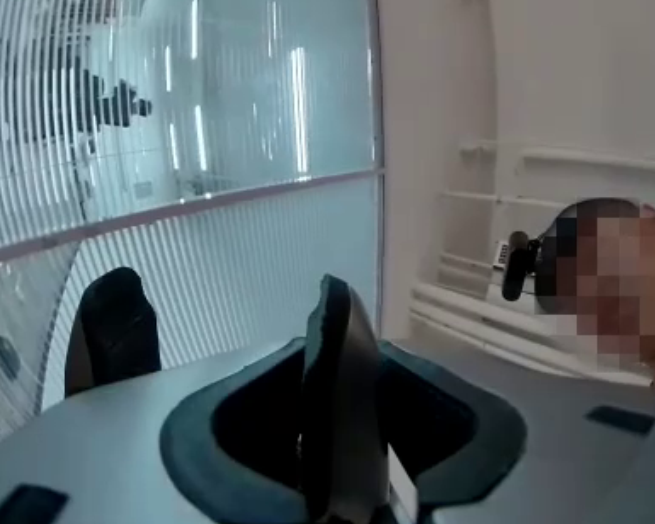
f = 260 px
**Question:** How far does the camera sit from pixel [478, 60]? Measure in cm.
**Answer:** 145.2 cm.

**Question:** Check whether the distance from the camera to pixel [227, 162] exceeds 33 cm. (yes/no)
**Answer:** Yes.

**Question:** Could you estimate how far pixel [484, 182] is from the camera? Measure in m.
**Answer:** 1.838 m.

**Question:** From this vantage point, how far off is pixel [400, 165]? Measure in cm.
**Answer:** 136.4 cm.

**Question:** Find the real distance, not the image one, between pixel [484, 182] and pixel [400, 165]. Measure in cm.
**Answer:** 99.6 cm.

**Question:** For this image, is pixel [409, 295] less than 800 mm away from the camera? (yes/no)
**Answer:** No.

